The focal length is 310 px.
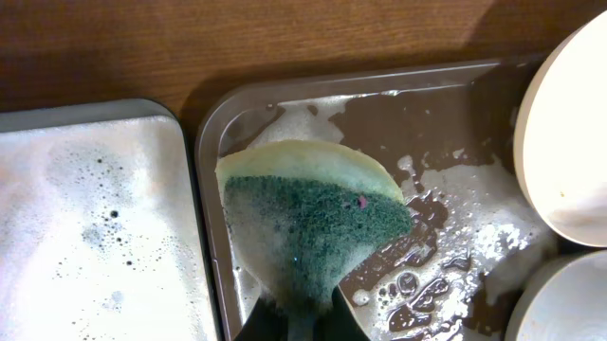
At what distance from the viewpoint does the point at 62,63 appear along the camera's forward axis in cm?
20.6

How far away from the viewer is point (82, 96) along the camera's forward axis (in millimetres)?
210

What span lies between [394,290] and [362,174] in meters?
0.197

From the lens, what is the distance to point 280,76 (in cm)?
22.4

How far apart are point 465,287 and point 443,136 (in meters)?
0.128

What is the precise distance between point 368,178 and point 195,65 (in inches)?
7.06

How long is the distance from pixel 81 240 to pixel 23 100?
0.102 metres

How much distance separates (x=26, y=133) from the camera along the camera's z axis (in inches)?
7.90

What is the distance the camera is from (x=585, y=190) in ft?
0.855

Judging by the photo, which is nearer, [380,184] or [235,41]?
[380,184]

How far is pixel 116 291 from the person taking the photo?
21.9 cm

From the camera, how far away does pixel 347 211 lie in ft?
0.257

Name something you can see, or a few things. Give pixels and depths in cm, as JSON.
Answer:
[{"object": "green sponge", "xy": [313, 227], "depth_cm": 7.6}]

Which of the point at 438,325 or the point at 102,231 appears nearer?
the point at 102,231

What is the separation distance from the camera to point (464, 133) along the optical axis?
9.53 inches

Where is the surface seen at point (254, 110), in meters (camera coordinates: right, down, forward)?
(-0.036, -0.044, 0.221)

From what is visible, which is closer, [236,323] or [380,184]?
[380,184]

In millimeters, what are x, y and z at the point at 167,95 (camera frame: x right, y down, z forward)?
(-97, -54, 216)
